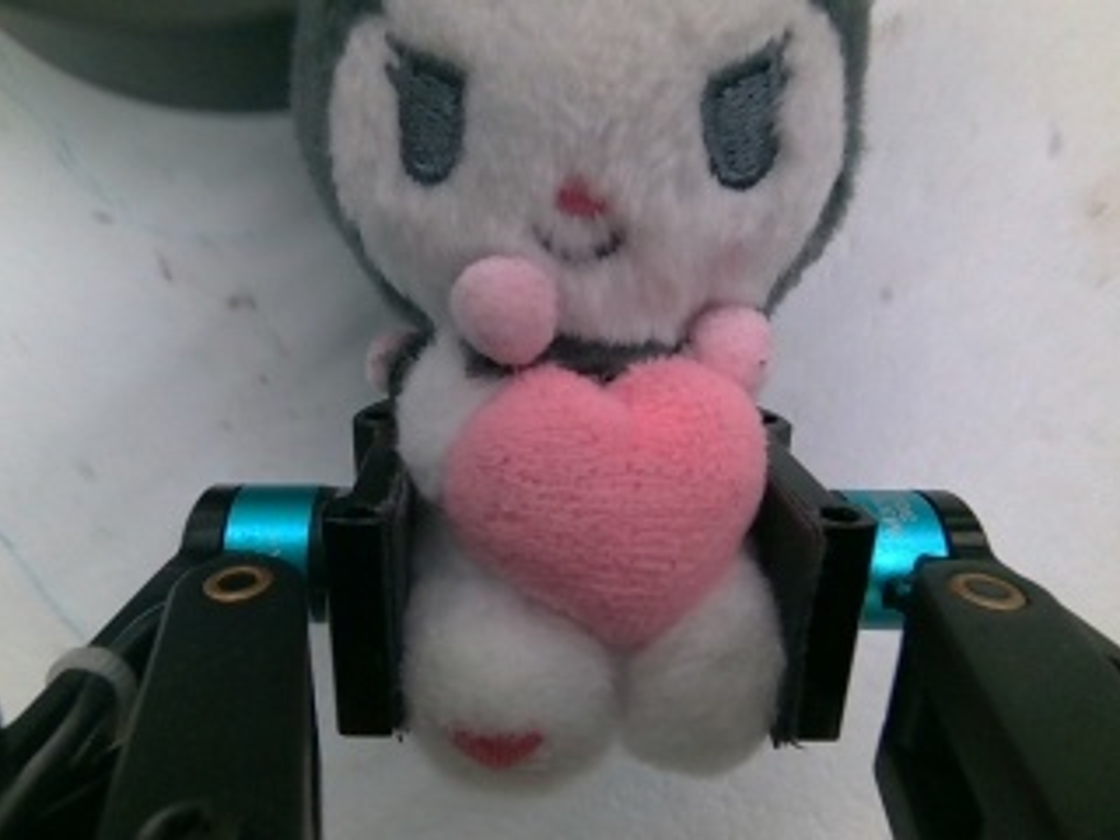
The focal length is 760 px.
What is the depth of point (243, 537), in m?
0.080
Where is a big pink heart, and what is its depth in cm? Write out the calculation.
Location: (600, 474)
Edge pixels: (493, 398), (732, 557)
Apparent span = √((732 − 493)² + (557 − 398)²) = 287 px
Real span ≈ 2.2 cm
Depth = focal length × real span / apparent span = 760 × 2.2 / 287 = 5.8 cm
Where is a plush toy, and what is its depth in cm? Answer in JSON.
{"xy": [579, 155], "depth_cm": 5.5}
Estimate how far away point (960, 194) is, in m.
0.129
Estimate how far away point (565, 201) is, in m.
0.057
